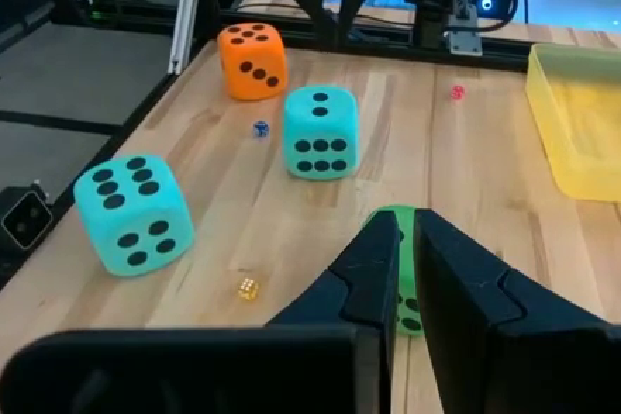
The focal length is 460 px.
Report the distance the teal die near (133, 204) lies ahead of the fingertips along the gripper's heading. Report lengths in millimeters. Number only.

246

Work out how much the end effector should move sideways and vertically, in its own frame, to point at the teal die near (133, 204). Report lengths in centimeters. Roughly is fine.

left by 21, down by 11

